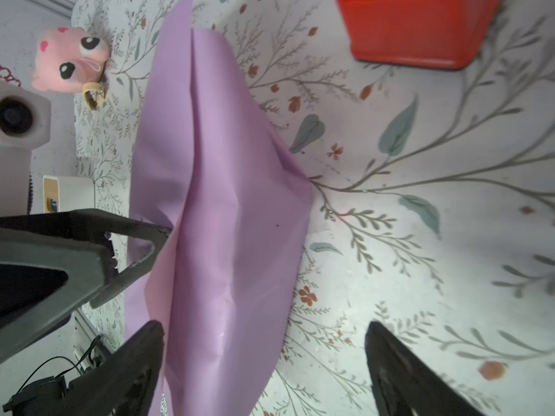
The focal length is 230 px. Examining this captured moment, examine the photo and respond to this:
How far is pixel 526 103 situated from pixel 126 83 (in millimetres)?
458

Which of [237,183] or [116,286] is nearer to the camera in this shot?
[237,183]

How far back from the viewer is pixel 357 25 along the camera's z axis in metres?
0.113

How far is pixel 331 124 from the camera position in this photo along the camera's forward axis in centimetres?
16.2

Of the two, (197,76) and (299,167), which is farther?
(299,167)

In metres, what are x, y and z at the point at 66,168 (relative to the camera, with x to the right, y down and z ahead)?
(-0.571, -0.100, 0.594)

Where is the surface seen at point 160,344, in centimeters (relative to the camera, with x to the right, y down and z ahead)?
(-4.7, 5.2, 9.3)

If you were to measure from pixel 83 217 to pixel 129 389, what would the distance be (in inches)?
4.99

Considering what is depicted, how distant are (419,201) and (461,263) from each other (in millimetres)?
35

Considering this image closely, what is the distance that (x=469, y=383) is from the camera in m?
0.127

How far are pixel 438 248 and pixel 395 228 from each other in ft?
0.073

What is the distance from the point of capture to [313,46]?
0.547ft

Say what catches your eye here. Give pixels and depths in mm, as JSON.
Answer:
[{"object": "paper", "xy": [222, 216], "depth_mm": 112}]

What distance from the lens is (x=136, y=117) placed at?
341 millimetres

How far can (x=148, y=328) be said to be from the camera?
0.279 ft

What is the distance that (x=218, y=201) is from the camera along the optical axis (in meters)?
0.111

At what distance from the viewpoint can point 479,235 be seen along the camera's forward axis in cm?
12.1

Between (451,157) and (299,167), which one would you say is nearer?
(451,157)
